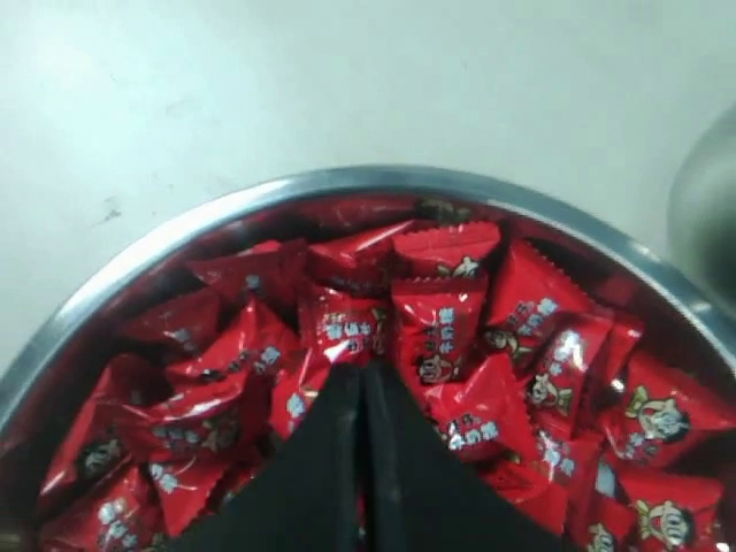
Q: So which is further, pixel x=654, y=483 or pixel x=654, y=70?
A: pixel x=654, y=70
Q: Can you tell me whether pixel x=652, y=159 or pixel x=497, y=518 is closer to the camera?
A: pixel x=497, y=518
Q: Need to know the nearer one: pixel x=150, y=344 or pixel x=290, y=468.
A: pixel x=290, y=468
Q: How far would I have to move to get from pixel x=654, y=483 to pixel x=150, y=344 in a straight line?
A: approx. 15.0 cm
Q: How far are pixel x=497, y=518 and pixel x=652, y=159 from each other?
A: approx. 17.3 cm
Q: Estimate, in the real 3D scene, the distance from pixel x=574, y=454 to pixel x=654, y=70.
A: approx. 14.0 cm
